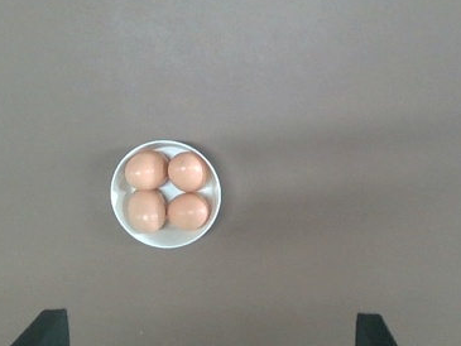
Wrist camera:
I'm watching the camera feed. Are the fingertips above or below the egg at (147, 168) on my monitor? Below.
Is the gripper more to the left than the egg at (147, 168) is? No.
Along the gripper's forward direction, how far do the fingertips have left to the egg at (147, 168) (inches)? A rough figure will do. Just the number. 14
